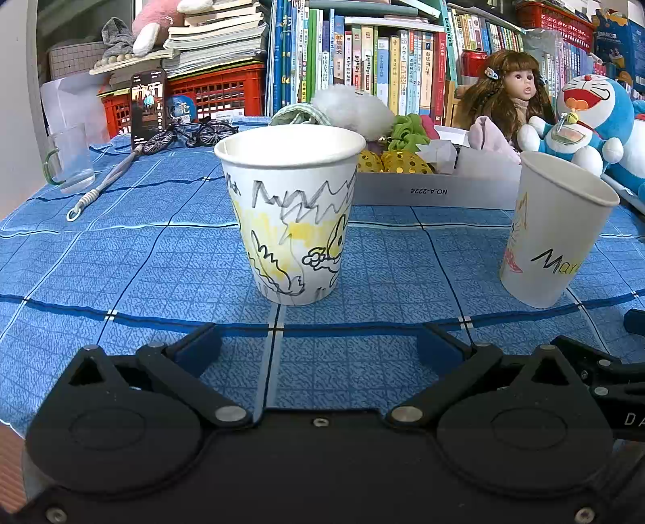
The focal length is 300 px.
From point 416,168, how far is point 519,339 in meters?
0.186

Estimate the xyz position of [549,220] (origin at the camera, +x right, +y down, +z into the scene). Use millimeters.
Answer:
(131, -19, 135)

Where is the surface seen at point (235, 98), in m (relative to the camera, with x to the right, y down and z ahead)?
(-0.164, -0.296, 0.505)

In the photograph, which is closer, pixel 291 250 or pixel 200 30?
pixel 291 250

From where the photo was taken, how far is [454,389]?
0.067 metres

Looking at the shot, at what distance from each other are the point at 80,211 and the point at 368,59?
56.0 cm

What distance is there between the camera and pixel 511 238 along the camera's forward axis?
173 millimetres

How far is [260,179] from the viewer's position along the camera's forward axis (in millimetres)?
125

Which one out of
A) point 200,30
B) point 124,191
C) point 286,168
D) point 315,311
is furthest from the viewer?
point 200,30

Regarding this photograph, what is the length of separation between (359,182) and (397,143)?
9.4 centimetres

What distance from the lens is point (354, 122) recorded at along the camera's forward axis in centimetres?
30.3

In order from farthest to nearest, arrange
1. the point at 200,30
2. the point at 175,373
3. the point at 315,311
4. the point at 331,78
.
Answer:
1. the point at 331,78
2. the point at 200,30
3. the point at 315,311
4. the point at 175,373

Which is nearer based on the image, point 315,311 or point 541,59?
point 315,311

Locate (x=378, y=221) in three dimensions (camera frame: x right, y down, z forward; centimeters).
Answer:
(4.8, -2.7, 24.9)

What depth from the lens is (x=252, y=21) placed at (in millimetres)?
414

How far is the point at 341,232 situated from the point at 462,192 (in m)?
0.171

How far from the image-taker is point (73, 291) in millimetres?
170

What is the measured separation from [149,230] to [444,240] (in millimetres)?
251

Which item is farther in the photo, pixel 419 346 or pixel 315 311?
pixel 315 311

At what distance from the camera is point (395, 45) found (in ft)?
1.609

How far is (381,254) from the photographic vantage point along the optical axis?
0.212 m

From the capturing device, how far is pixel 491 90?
0.430 m

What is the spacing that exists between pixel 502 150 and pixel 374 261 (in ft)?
0.784
